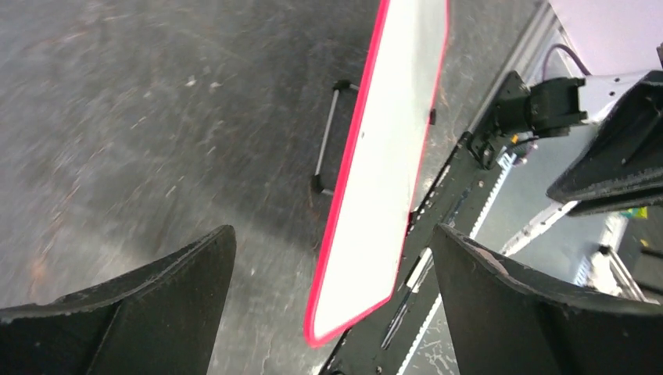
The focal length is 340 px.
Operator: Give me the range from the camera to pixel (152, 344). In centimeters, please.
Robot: 8.3 centimeters.
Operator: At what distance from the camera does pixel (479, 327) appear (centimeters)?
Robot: 9.8 centimeters.
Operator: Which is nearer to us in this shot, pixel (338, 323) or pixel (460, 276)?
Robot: Pixel (460, 276).
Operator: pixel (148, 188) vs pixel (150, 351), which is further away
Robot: Pixel (148, 188).
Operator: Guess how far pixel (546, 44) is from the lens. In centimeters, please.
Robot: 70.1 centimeters.
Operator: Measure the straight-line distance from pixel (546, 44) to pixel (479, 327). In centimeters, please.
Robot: 79.9 centimeters.
